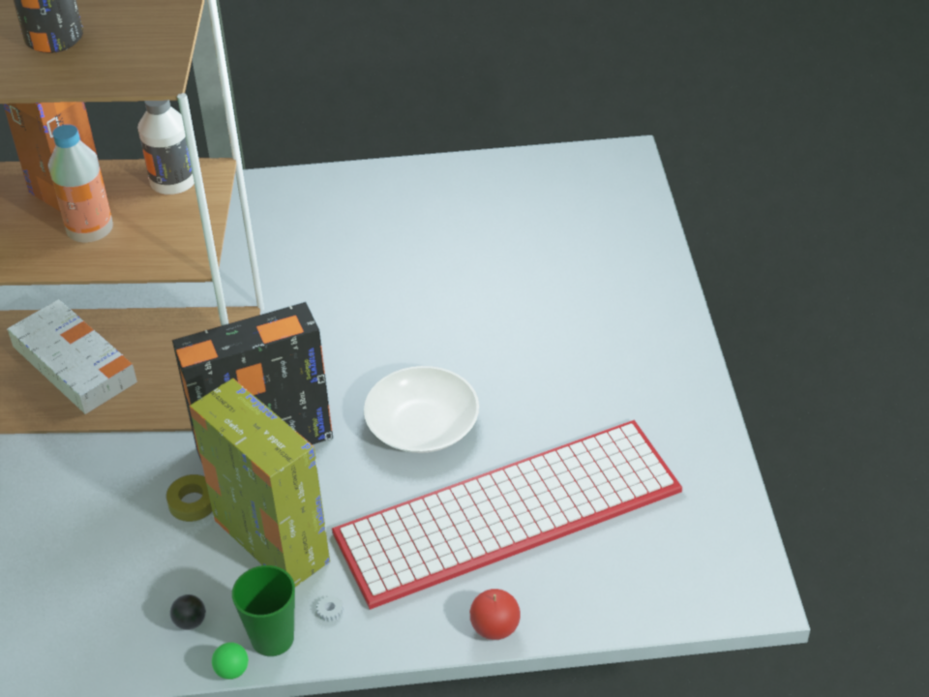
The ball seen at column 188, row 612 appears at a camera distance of 6 feet.
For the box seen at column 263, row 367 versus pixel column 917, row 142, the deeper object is pixel column 917, row 142.
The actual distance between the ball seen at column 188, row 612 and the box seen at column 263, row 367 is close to 1 foot.
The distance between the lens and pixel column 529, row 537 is 6 feet.
